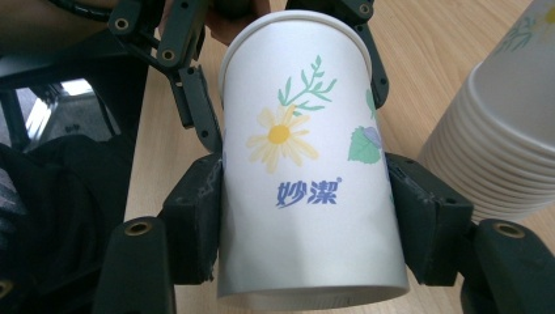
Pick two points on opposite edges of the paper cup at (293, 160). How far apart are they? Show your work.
Physical span ≈ 4.6 cm
Edge pixels: (224, 160), (384, 160)
Span in the image = 384 − 224 = 160 px
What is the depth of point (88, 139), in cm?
33.8
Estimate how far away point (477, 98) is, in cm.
13.7
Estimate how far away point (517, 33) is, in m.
0.119
